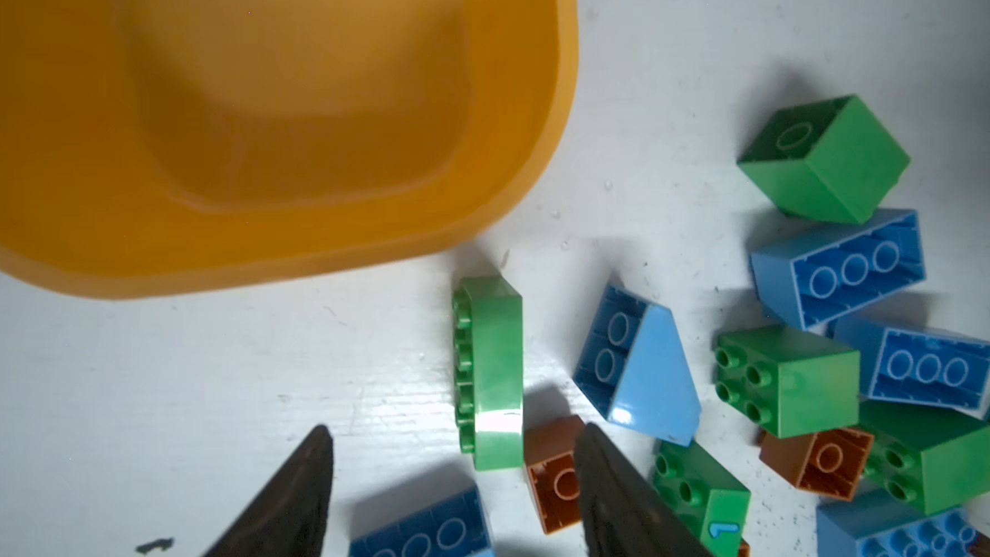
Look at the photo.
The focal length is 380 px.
> With the yellow container at pixel x=229, y=92 as the goal, is the required motion of the long green lego at pixel x=485, y=299 to the left or to the right in the image?
left
> Is the brown brick at pixel x=820, y=462 to the left or right of the long green lego at pixel x=485, y=299 in the image?
right
> Direction in the image for moving the yellow container at pixel x=229, y=92 to the brown brick at pixel x=820, y=462? Answer up or down.
down
> To get the brown brick at pixel x=820, y=462 onto the long green lego at pixel x=485, y=299, is the required image direction down or up?
up
> Would the fingertips move past the long green lego at pixel x=485, y=299 with the gripper advancing 2 centimeters? True or false?
false
